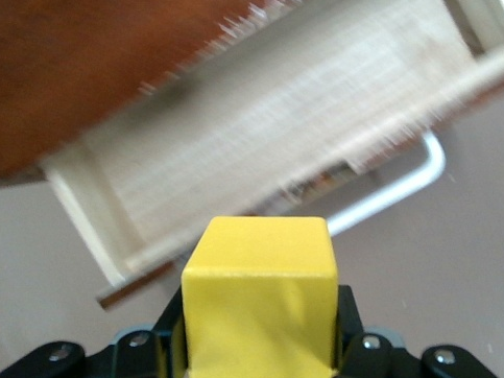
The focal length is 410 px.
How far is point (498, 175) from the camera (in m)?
0.42
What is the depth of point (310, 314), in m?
0.13
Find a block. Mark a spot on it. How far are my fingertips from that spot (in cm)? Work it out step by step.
Where the fingertips would meet: pixel (268, 307), depth ≈ 16.4 cm
Block: pixel (261, 276), depth ≈ 13.4 cm
Ahead = object depth - fingertip depth = 13.4 - 16.4 = -3.0 cm
Right of the fingertips ≈ 0.0 cm
Down from the fingertips ≈ -2.1 cm
Distance = √(ahead² + right² + down²) = √((-3.0)² + 0.0² + (-2.1)²) = 3.7 cm
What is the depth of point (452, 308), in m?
0.43
